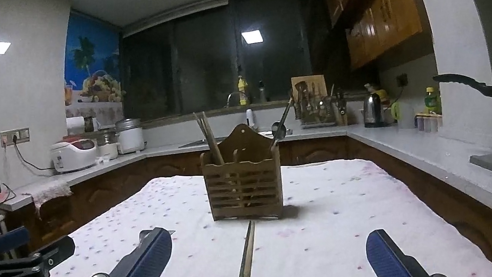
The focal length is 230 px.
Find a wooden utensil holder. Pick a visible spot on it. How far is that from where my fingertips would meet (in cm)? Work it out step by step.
Where the fingertips would meet: at (269, 225), depth ≈ 12.9 cm
Wooden utensil holder: at (244, 188), depth ≈ 44.5 cm
Ahead = object depth - fingertip depth = 44.5 - 12.9 = 31.6 cm
Right of the fingertips ≈ -4.6 cm
Down from the fingertips ≈ 1.6 cm
Total distance = sqrt(ahead^2 + right^2 + down^2) = sqrt(31.6^2 + (-4.6)^2 + 1.6^2) = 32.0 cm
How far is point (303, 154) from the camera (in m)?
1.47
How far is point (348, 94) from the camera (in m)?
1.95
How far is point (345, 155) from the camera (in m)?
1.44
